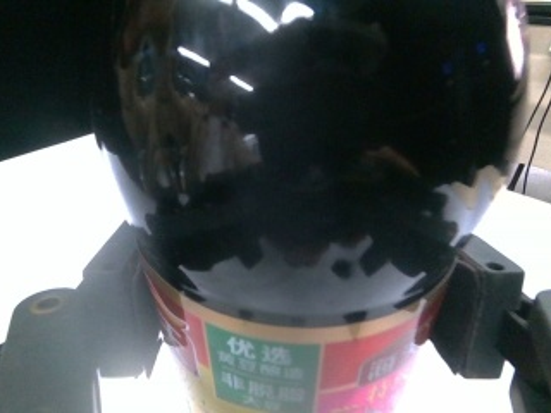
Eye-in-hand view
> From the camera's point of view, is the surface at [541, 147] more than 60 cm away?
yep
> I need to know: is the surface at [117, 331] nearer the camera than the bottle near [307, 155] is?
nope
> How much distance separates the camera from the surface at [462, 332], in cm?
From the viewpoint of this photo, the surface at [462, 332] is 8.2 cm away.
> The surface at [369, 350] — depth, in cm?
Measured from the camera, the surface at [369, 350] is 6.7 cm away.
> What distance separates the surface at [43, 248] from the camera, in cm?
In camera coordinates, the surface at [43, 248] has a depth of 26.6 cm.
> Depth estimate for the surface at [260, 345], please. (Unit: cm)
From the lens, the surface at [260, 345] is about 6.3 cm away.
